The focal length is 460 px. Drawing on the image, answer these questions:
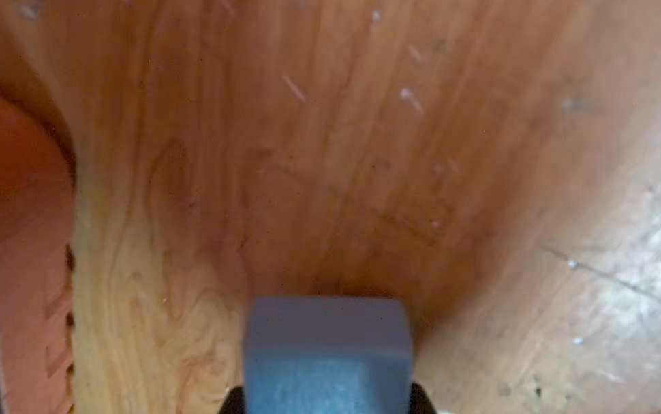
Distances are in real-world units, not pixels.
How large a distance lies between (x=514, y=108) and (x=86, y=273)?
12.0 cm

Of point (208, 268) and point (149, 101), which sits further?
point (208, 268)

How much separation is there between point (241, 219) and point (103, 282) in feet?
0.189

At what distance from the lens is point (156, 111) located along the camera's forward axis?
91 mm

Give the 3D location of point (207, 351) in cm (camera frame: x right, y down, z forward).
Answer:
(-3.4, 3.6, 13.1)

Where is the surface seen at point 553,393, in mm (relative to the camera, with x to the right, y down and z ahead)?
(44, 33, 95)

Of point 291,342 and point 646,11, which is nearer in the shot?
point 646,11

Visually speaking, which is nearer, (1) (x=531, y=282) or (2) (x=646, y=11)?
(2) (x=646, y=11)

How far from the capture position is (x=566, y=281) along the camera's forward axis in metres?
0.080

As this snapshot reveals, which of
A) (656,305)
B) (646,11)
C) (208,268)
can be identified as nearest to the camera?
(646,11)

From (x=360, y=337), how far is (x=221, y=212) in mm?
39

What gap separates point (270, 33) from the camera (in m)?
0.074

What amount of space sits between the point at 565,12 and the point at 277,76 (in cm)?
4.5

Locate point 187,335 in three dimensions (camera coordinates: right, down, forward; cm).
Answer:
(-3.9, 3.2, 13.0)

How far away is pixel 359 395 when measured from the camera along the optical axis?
82 mm

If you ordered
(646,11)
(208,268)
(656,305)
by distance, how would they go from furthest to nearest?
(208,268), (656,305), (646,11)

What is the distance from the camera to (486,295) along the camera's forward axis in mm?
88

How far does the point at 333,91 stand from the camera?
7.5 cm

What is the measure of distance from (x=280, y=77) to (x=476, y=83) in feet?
0.107

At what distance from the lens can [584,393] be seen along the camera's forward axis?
0.302 ft

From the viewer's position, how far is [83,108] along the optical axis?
0.097 metres

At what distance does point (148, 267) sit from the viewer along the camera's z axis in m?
0.120
